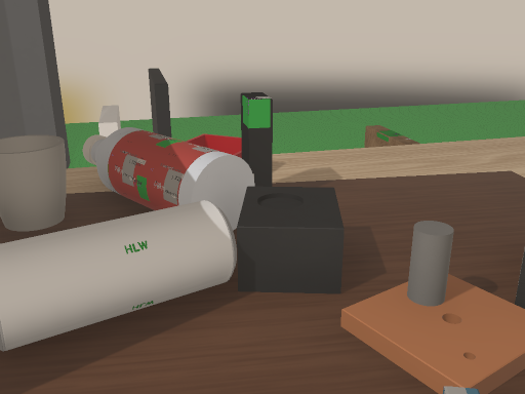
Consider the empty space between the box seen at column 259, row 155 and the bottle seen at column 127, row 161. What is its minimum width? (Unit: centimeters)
2.5 centimetres
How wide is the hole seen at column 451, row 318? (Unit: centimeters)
1.0 centimetres
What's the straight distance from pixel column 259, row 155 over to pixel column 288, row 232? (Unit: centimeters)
15.4 centimetres
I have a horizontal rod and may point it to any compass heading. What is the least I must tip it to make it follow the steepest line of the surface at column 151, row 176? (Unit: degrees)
71 deg
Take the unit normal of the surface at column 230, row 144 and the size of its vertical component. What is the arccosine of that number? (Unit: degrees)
90 deg
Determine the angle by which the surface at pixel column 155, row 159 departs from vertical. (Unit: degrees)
45 deg
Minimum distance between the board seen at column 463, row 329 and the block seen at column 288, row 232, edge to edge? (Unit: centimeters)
2.5 centimetres
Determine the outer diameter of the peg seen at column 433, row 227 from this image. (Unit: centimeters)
2.0 centimetres
